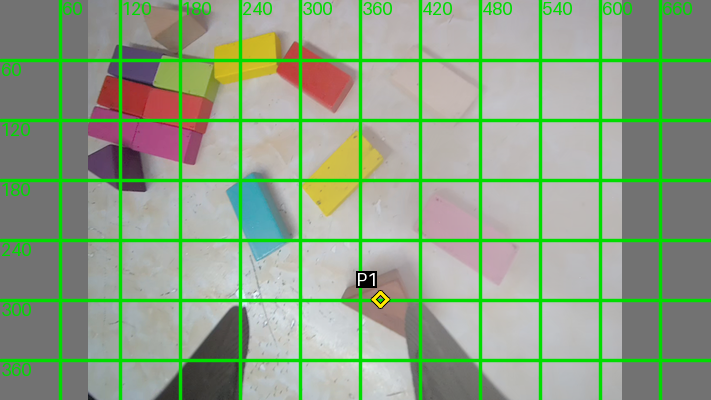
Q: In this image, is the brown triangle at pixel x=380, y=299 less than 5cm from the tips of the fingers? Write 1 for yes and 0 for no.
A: 0
